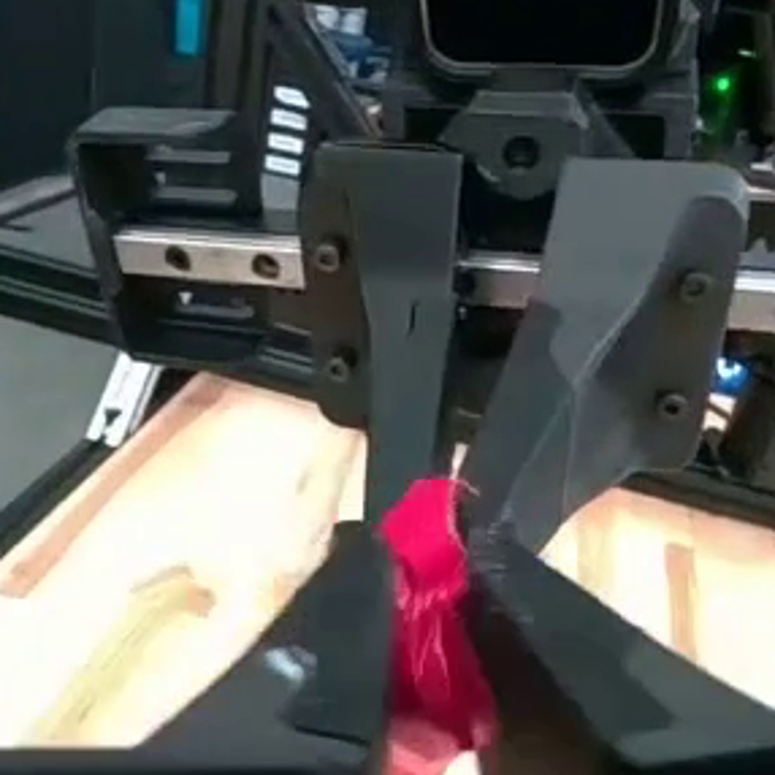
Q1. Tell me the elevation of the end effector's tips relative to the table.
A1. I'd estimate 0.192 m.

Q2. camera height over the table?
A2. It's 0.256 m up.

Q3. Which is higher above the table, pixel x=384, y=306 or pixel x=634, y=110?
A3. It's pixel x=634, y=110.

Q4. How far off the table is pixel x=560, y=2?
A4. It's 0.257 m up.

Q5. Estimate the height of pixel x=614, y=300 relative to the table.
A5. Its height is 0.218 m.

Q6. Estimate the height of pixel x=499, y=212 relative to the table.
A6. Its height is 0.220 m.

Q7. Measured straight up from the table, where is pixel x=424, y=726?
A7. Its height is 0.186 m.

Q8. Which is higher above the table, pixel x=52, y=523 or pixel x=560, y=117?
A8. It's pixel x=560, y=117.

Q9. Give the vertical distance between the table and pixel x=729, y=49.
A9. Its height is 0.253 m.

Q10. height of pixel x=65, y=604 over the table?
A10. Its height is 0.000 m.

